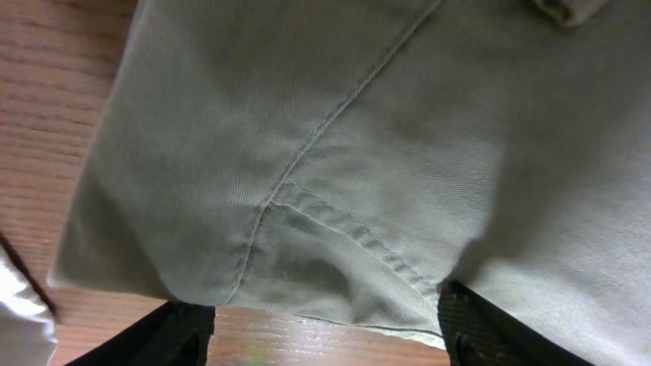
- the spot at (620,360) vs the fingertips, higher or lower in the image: lower
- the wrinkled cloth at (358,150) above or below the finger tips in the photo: above
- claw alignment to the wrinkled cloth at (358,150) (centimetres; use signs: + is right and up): 0.7, 4.8
